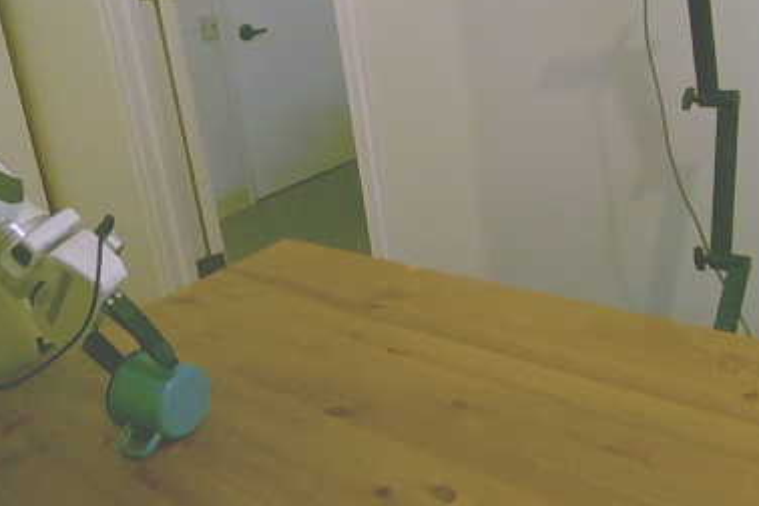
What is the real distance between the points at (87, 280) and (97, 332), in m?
0.132
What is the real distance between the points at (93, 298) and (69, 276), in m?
0.035
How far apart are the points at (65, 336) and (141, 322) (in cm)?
12.9
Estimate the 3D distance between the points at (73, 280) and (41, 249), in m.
0.045
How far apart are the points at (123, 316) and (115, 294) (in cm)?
2.5
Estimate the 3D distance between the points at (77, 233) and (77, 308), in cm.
8.9
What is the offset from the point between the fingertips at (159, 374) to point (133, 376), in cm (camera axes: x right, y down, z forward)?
-3.8, 0.9, 2.5
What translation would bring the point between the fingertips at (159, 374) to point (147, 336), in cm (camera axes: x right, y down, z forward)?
-0.1, -5.1, -3.7
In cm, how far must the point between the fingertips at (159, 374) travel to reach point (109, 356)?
7.1
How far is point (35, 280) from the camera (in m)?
0.856
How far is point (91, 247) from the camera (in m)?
0.820
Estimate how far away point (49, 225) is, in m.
0.823
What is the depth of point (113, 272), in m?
0.817
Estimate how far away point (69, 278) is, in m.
0.831
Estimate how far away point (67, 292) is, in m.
0.850
